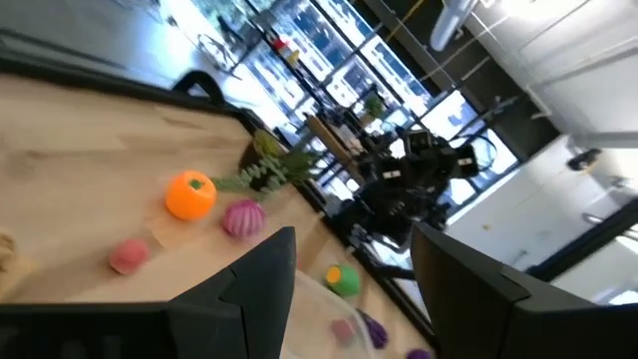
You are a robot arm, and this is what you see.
1. As viewed from the wrist camera, by how much is the small pink-red bumpy toy fruit near [132, 253] above or below the gripper's line in centimeters? Count down as positive.
+8.7
2. Distance of the striped ball near [244, 217] from the lens in centimeters?
40.8
3. How far forward, along the gripper's axis, is the toy orange from the tips of the jaws in centimeters?
22.2
4. How far forward along the gripper's axis does the small pink-red bumpy toy fruit near [132, 253] sit relative to the gripper's fingertips in centimeters?
12.7
5. distance left right from fingers to the toy orange in centimeters? Count right as positive.
-15.0
6. Tell me which way, left or right, the TCP should go for the small pink-red bumpy toy fruit near [132, 253].
left
